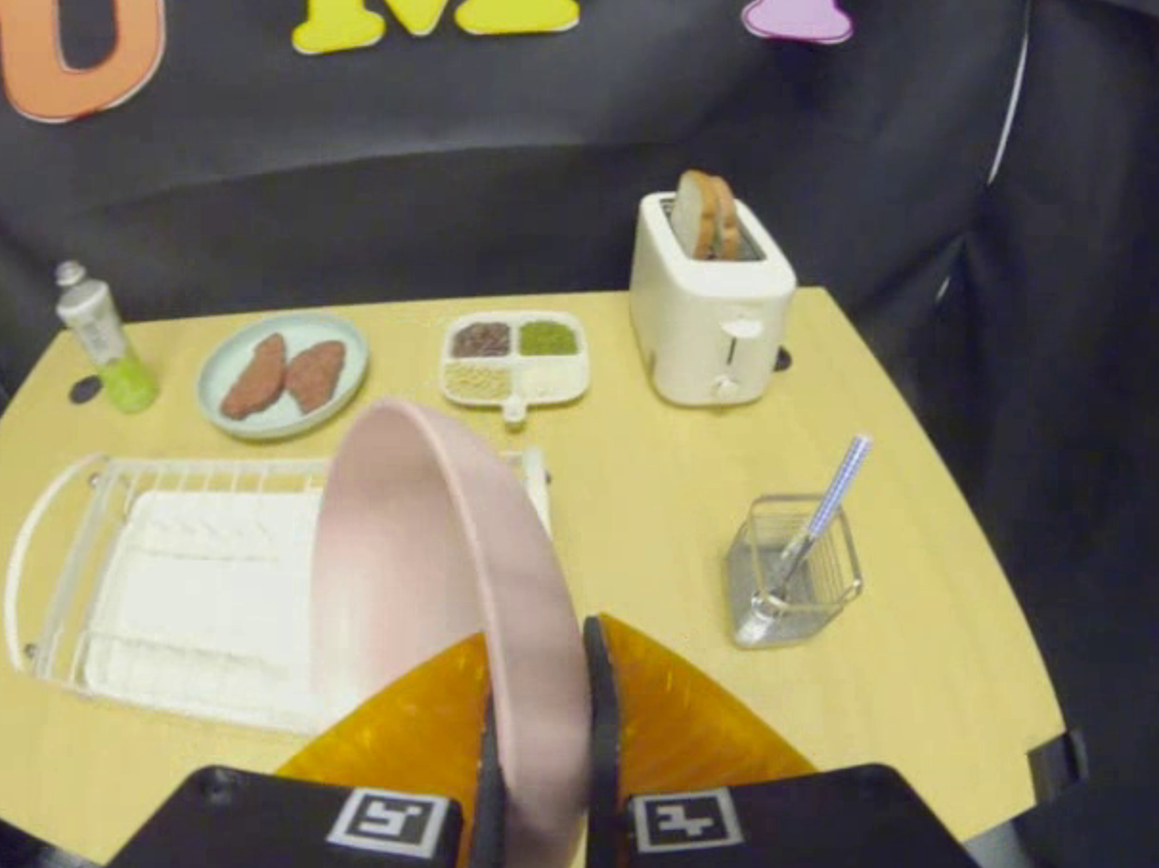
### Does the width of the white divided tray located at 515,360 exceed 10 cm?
Yes

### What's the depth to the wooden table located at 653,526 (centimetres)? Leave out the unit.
53.0

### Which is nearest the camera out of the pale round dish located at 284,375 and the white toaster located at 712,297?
white toaster

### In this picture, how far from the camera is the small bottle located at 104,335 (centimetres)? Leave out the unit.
53.0

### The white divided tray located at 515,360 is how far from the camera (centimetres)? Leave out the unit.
69.2

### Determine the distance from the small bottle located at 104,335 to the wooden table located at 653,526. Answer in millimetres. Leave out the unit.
608

